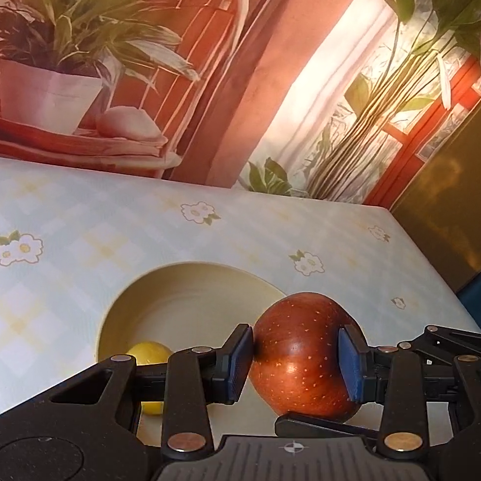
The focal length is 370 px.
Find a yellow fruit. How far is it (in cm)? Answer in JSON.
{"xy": [150, 352], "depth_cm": 20.3}
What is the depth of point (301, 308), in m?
0.15
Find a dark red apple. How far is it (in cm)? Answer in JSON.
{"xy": [295, 372], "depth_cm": 14.5}
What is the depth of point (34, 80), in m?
0.32
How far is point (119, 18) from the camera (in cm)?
31.3
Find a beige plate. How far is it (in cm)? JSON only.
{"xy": [183, 305], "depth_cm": 28.7}
